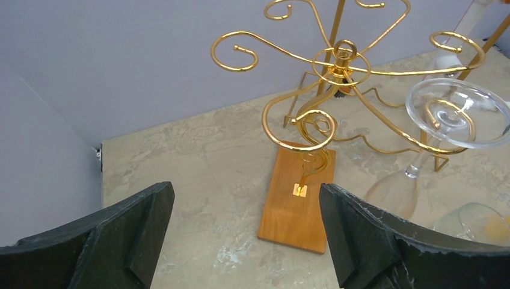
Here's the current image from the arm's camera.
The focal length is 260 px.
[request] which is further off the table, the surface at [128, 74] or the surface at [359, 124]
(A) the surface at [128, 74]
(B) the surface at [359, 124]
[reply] A
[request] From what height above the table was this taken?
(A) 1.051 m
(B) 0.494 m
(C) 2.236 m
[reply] B
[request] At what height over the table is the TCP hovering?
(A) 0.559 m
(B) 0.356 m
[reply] B
